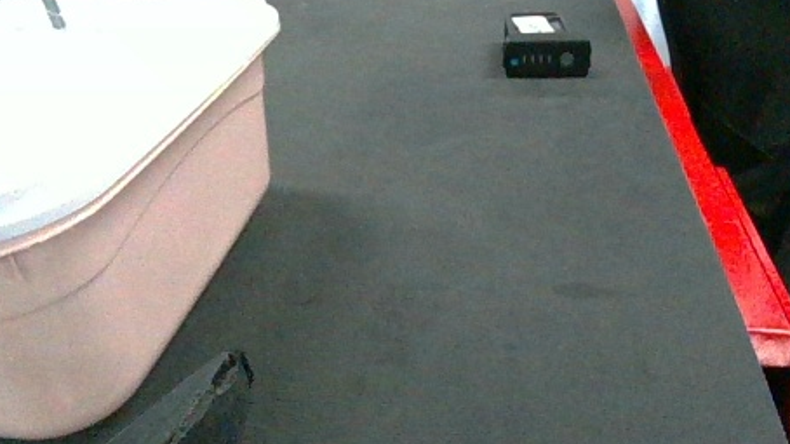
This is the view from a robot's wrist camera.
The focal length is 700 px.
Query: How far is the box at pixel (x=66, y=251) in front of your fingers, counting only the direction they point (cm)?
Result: 16.5 cm
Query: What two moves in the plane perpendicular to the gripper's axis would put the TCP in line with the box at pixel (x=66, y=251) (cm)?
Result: 17.8 cm to the left; 9.0 cm down
